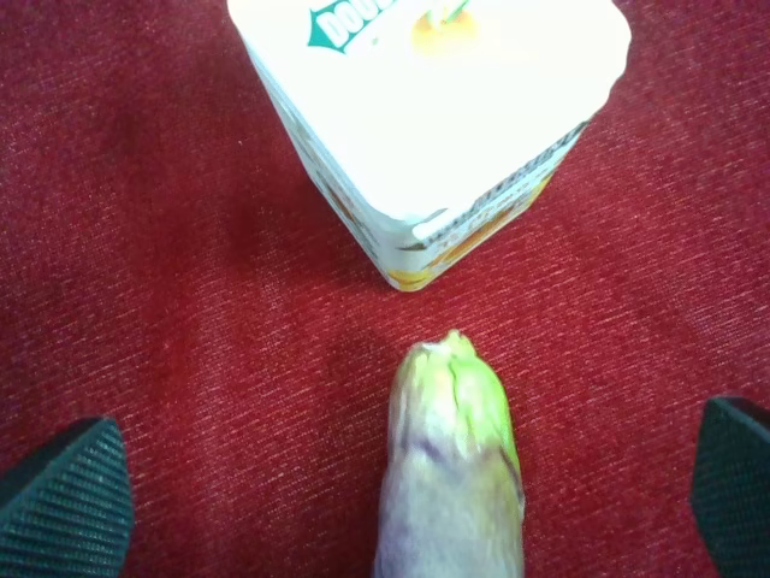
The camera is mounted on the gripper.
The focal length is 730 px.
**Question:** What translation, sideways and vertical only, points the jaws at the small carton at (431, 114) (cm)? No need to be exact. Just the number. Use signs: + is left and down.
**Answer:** (+0, -6)

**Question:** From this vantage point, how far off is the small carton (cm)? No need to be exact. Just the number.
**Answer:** 10

